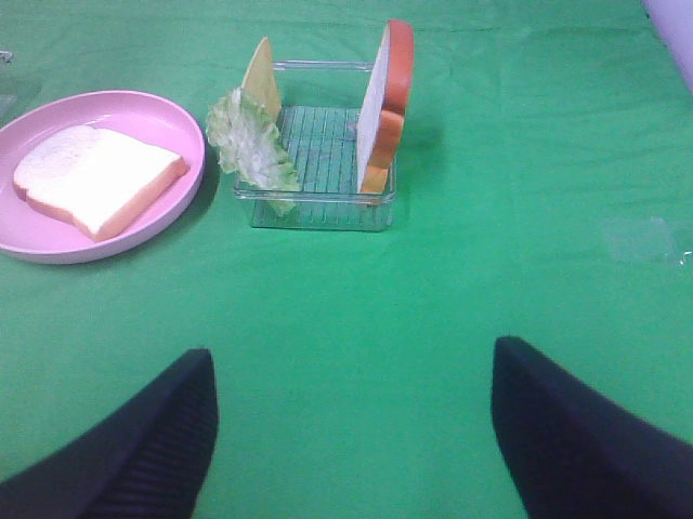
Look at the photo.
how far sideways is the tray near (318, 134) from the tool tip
0.019 m left

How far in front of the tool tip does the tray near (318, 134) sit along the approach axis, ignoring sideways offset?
0.447 m

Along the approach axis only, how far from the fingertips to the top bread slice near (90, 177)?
0.365 m

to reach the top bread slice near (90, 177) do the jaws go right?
no

